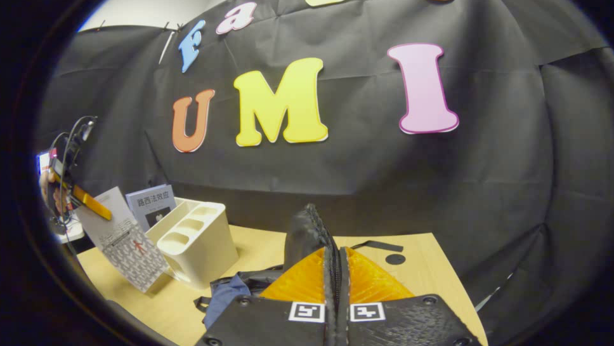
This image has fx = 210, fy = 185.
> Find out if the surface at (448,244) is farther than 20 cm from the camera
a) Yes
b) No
a
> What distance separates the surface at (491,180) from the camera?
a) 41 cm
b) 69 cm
a
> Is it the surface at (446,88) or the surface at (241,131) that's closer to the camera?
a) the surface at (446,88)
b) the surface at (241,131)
a
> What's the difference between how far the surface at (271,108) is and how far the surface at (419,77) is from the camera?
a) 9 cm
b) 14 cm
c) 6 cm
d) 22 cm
d
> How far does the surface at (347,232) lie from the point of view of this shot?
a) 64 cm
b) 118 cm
a
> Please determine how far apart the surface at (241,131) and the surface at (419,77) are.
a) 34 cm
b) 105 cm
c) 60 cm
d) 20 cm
c
